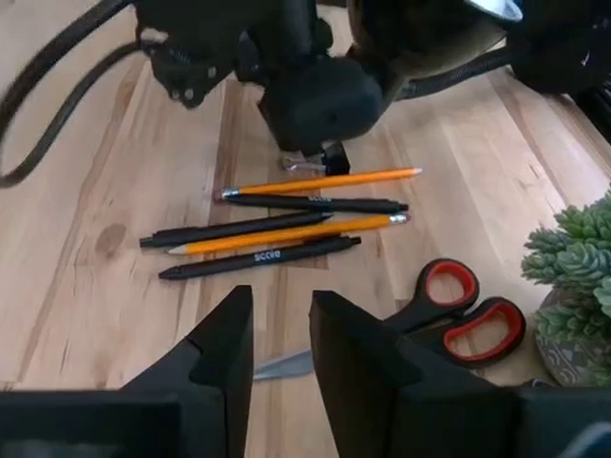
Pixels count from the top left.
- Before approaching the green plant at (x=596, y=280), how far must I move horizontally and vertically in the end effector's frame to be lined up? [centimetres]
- 14.4 centimetres right; 2.9 centimetres down
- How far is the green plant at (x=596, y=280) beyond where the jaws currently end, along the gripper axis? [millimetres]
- around 66 millimetres
